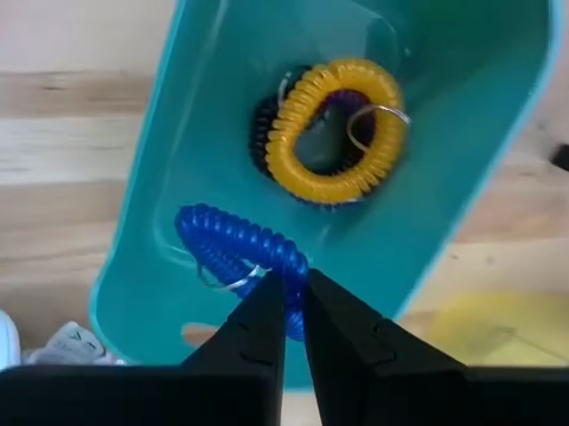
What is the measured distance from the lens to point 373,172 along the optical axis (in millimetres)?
147

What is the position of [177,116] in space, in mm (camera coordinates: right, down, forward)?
(-42, -38, 148)

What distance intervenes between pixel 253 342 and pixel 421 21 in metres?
0.14

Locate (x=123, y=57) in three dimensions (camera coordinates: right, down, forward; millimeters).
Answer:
(-59, -58, 138)

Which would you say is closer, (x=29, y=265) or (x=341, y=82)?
(x=341, y=82)

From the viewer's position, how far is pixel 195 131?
15.2cm

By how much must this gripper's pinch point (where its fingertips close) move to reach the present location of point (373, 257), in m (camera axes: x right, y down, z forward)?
(0.033, -0.002, 0.047)

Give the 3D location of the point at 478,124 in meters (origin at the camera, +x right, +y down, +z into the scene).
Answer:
(0.062, -0.028, 0.127)

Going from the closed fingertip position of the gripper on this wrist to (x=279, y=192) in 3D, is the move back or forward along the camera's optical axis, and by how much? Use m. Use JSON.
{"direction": "forward", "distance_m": 0.060}

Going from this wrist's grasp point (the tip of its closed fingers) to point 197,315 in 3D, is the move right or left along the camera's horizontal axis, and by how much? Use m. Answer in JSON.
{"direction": "left", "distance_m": 0.042}

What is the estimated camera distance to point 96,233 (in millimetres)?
165

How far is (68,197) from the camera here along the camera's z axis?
0.510 ft

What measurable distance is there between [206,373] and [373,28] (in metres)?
0.15

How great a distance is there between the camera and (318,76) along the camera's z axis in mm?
129

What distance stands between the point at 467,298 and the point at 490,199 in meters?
0.06

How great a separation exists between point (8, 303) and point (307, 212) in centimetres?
14.7

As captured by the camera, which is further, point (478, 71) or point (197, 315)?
point (197, 315)

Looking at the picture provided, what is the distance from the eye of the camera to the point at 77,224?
161 millimetres

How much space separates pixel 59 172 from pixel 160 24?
71mm

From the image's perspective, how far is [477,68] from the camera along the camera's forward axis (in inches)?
5.15

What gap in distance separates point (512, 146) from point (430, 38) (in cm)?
7.5

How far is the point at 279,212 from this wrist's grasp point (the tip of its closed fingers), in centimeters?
6.8

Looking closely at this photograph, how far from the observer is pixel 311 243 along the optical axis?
7.23 inches

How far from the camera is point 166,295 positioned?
0.16 meters
